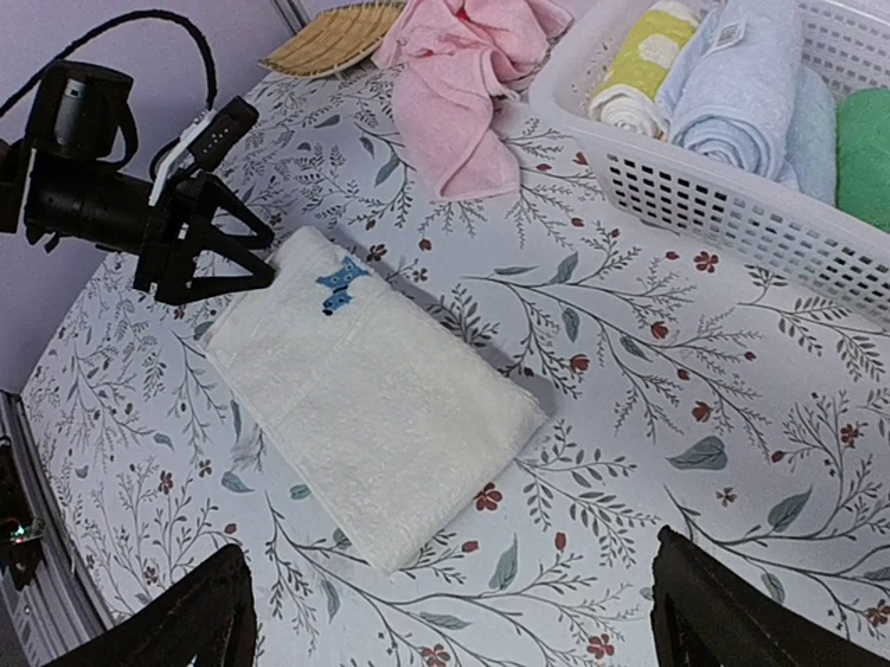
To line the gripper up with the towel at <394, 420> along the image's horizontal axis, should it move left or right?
left

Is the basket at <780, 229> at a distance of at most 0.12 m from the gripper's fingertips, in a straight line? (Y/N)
N

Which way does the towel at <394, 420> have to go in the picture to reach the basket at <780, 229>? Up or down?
up

